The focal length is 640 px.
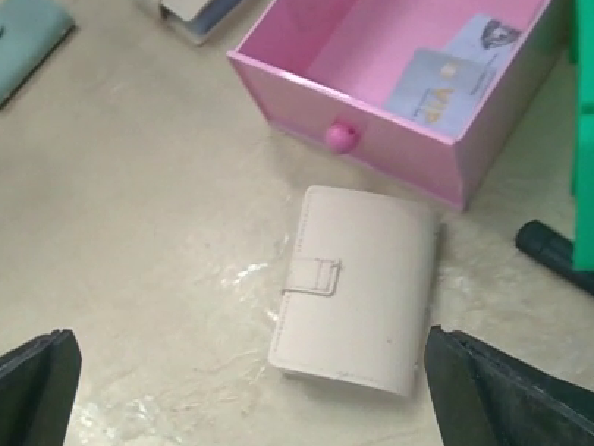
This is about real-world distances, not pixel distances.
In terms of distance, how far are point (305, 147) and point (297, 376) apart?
15.0 centimetres

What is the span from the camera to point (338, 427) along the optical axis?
13.45 inches

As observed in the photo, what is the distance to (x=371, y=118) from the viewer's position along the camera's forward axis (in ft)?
1.094

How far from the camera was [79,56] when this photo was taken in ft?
1.740

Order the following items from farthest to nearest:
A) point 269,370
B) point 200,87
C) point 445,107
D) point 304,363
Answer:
point 200,87 → point 445,107 → point 269,370 → point 304,363

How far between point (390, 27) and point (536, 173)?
0.147 m

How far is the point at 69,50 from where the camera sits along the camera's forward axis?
0.536 metres

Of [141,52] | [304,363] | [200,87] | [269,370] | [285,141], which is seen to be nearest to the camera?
[304,363]

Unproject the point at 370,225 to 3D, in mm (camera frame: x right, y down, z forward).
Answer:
(40, 1, 352)

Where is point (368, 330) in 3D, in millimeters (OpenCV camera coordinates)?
(36, 55, 330)

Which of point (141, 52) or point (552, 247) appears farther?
point (141, 52)

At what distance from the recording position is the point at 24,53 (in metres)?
0.523

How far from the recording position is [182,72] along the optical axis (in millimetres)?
486

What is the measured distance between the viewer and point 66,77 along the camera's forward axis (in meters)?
0.523

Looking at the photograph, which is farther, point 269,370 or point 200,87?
point 200,87

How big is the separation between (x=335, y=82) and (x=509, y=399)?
1.158ft

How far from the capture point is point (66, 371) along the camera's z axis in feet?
0.451

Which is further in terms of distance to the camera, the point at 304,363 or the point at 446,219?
the point at 446,219

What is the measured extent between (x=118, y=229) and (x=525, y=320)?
268 mm

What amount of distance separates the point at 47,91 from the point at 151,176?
15.0 centimetres

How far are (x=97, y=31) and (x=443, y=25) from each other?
0.965ft

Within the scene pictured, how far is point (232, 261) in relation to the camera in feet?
1.322

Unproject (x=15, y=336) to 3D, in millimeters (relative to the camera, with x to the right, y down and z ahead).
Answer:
(-193, 78, 427)
